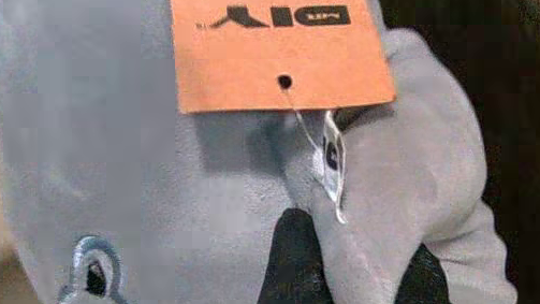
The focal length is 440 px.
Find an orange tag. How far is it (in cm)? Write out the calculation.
Position in the image: (267, 25)
Edge pixels: (173, 34), (375, 28)
Apparent span = sqrt((375 - 173)**2 + (34 - 28)**2) = 202 px
Physical span ~ 4.3 cm
Distance = focal length * physical span / apparent span = 440 * 4.3 / 202 = 9.4 cm
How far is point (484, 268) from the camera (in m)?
0.104
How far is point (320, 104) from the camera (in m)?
0.088
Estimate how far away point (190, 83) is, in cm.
9.0
